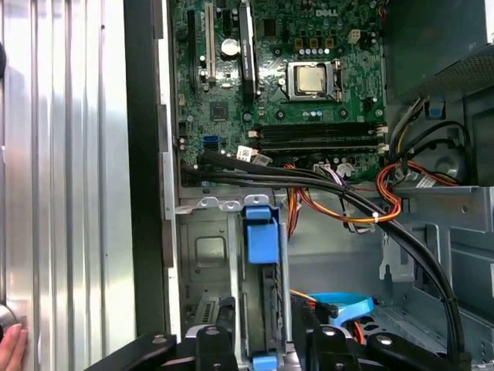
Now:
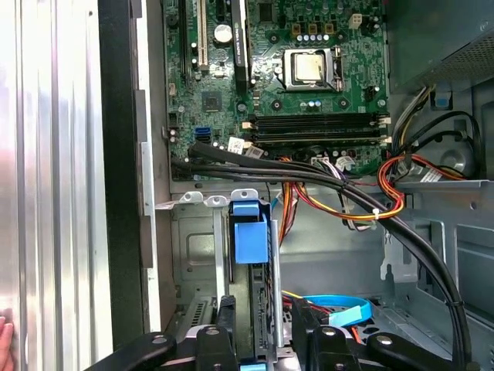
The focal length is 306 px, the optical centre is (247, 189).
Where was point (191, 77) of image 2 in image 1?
[200, 88]
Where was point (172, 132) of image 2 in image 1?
[181, 140]
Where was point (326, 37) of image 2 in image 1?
[326, 51]
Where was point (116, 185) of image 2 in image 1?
[140, 192]
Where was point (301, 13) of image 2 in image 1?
[303, 28]
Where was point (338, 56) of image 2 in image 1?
[338, 69]
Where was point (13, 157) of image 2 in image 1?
[28, 163]
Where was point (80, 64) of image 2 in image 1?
[93, 75]
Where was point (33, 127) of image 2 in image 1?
[47, 135]
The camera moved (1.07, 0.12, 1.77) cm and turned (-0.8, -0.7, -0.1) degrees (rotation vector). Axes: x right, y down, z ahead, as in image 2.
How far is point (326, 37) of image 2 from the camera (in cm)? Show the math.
Match in image 1: (326, 51)
Lens distortion: small
Without the rotation = (326, 51) rotated by (0.8, 0.7, 0.1) degrees = (331, 46)
Shift in y = 46 - 37 = 9 px, too small to triangulate
Depth by eye ≈ 33.4 cm
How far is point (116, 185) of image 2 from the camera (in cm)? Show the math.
Match in image 1: (140, 192)
Lens distortion: small
Without the rotation = (140, 192) rotated by (0.8, 0.7, 0.1) degrees = (144, 188)
Shift in x = 144 - 116 = 28 px
Pixels from centre = 144 - 247 = -103 px
Depth = (focal length · move right - pixels from centre · move ahead) / shift = (306 · 1.07 - (-103) · 1.77) / 28 = (327.42 - (-182.31)) / 28 = 509.73 / 28 = 18.2 cm
